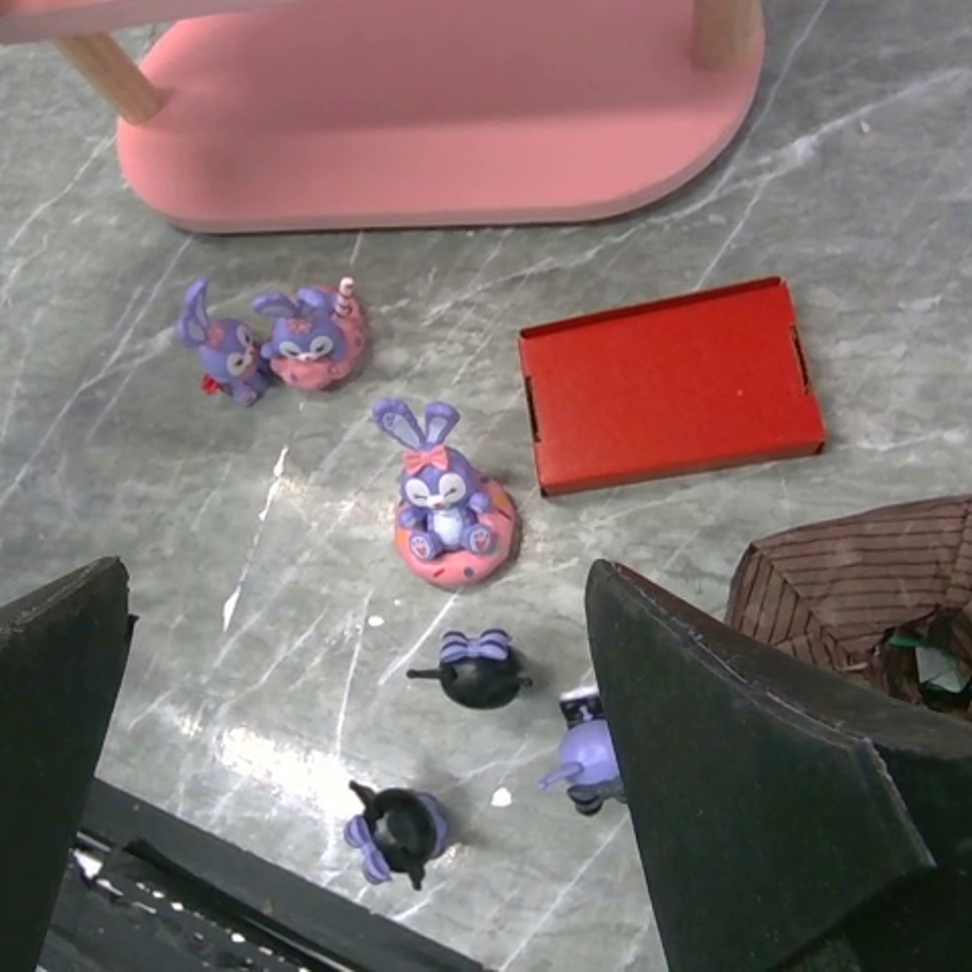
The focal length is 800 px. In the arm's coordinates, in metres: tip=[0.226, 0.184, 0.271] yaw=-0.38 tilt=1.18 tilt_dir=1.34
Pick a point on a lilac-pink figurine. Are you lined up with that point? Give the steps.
Lilac-pink figurine: pixel (456, 517)
Spot straight below the gripper: (562, 663)
Gap right in the picture ≈ -0.044 m
Gap up in the picture ≈ 0.069 m
Picture right, in the arm's axes = (cos(yaw), sin(yaw)) = (cos(-0.38), sin(-0.38)) = (0.929, -0.371)
Picture up, in the arm's axes = (-sin(yaw), cos(yaw)) = (0.371, 0.929)
Move = gap right * picture right + gap up * picture up = -0.044 * (0.929, -0.371) + 0.069 * (0.371, 0.929) = (-0.015, 0.080) m
New position = tip + move = (0.226, 0.184) + (-0.015, 0.080) = (0.211, 0.264) m
Length of the move = sqrt((-0.015)^2 + 0.080^2) = 0.081 m
Lined up (within 0.02 m)? 0.081 >= 0.02, so no
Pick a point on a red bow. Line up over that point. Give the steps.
Red bow: pixel (438, 456)
Spot straight below the gripper: (562, 663)
Gap right in the picture ≈ -0.044 m
Gap up in the picture ≈ 0.092 m
Picture right, in the arm's axes = (cos(yaw), sin(yaw)) = (cos(-0.38), sin(-0.38)) = (0.929, -0.371)
Picture up, in the arm's axes = (-sin(yaw), cos(yaw)) = (0.371, 0.929)
Move = gap right * picture right + gap up * picture up = -0.044 * (0.929, -0.371) + 0.092 * (0.371, 0.929) = (-0.007, 0.102) m
New position = tip + move = (0.226, 0.184) + (-0.007, 0.102) = (0.219, 0.286) m
Length of the move = sqrt((-0.007)^2 + 0.102^2) = 0.102 m
Lined up before moving (within 0.02 m)? 0.102 >= 0.02, so no
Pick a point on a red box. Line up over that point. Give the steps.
Red box: pixel (677, 385)
Spot straight below the gripper: (562, 663)
Gap right in the picture ≈ 0.064 m
Gap up in the picture ≈ 0.126 m
Picture right, in the arm's axes = (cos(yaw), sin(yaw)) = (cos(-0.38), sin(-0.38)) = (0.929, -0.371)
Picture up, in the arm's axes = (-sin(yaw), cos(yaw)) = (0.371, 0.929)
Move = gap right * picture right + gap up * picture up = 0.064 * (0.929, -0.371) + 0.126 * (0.371, 0.929) = (0.106, 0.093) m
New position = tip + move = (0.226, 0.184) + (0.106, 0.093) = (0.332, 0.277) m
Length of the move = sqrt(0.106^2 + 0.093^2) = 0.141 m
Lined up before moving (within 0.02 m)? 0.141 >= 0.02, so no
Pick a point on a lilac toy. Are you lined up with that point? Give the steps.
Lilac toy: pixel (227, 345)
Spot straight below the gripper: (562, 663)
Gap right in the picture ≈ -0.163 m
Gap up in the picture ≈ 0.169 m
Picture right, in the arm's axes = (cos(yaw), sin(yaw)) = (cos(-0.38), sin(-0.38)) = (0.929, -0.371)
Picture up, in the arm's axes = (-sin(yaw), cos(yaw)) = (0.371, 0.929)
Move = gap right * picture right + gap up * picture up = -0.163 * (0.929, -0.371) + 0.169 * (0.371, 0.929) = (-0.089, 0.217) m
New position = tip + move = (0.226, 0.184) + (-0.089, 0.217) = (0.137, 0.401) m
Length of the move = sqrt((-0.089)^2 + 0.217^2) = 0.235 m
Lined up (within 0.02 m)? 0.235 >= 0.02, so no
